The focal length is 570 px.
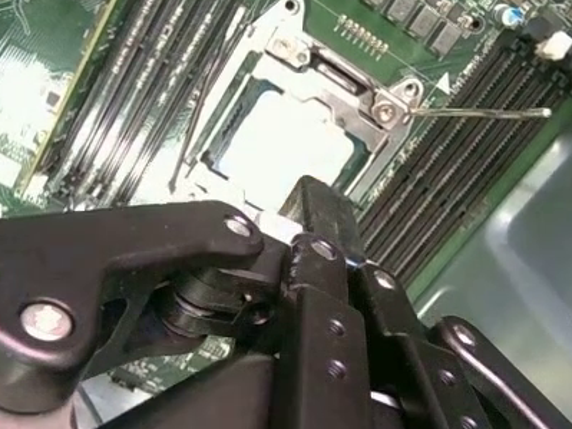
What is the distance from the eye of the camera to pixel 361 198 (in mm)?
243

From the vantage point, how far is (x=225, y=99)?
223mm

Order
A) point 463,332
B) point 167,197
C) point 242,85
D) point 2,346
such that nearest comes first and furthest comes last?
point 2,346
point 463,332
point 242,85
point 167,197

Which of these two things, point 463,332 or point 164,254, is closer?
point 164,254

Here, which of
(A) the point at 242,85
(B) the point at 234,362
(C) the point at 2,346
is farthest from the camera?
(A) the point at 242,85

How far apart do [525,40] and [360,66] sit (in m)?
0.060

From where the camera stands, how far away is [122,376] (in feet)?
0.912

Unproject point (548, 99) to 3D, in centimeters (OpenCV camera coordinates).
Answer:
(10.4, -4.5, 22.8)

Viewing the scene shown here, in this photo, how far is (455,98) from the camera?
9.08 inches

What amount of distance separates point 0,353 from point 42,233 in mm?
24

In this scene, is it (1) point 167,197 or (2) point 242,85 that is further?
(1) point 167,197

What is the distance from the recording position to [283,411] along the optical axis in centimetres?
7.3

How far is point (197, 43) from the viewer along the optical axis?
0.707 feet

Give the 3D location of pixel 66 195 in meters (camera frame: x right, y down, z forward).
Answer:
(-0.089, -0.007, 0.230)

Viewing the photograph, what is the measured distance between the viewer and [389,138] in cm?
23.3

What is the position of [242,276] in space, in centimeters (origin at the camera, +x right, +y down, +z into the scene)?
(-0.8, 1.2, 10.8)

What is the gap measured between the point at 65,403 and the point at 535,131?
21.6cm

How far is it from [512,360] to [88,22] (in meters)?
0.198

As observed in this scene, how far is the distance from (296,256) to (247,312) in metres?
0.016

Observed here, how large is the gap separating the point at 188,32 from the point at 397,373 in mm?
160

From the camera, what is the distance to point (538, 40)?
8.01 inches

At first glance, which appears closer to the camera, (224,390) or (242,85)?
(224,390)

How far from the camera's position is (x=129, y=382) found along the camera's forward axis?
0.281 metres
